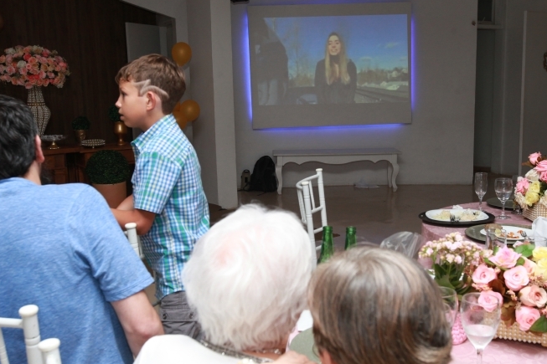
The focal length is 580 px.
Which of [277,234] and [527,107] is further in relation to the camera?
[527,107]

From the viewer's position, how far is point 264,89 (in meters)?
7.71

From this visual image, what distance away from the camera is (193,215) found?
1.99 meters

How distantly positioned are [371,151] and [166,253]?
5956 millimetres

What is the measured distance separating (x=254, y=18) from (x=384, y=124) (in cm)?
225

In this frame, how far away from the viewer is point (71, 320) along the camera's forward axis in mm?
1316

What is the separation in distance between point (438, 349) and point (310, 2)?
24.0 ft

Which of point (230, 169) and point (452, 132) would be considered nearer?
point (230, 169)

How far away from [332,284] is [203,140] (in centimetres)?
607

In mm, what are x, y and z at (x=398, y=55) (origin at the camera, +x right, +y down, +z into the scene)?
(1691, -1712, 7790)

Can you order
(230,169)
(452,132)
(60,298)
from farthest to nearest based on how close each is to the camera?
1. (452,132)
2. (230,169)
3. (60,298)

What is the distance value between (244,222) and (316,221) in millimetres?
4915

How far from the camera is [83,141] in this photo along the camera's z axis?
5748 mm

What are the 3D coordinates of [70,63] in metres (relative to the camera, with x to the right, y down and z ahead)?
(-2.32, -1.36, 6.78)

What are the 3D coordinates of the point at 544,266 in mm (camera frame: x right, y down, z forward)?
(668, 208, 1390)

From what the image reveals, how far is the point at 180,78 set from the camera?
212 centimetres

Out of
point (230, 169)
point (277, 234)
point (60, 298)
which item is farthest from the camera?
point (230, 169)

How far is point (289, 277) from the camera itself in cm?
100

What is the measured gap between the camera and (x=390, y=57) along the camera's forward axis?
778cm

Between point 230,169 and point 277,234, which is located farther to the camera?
point 230,169

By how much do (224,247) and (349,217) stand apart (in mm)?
5107

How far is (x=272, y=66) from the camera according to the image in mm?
7685

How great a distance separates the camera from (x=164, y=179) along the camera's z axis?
188 centimetres
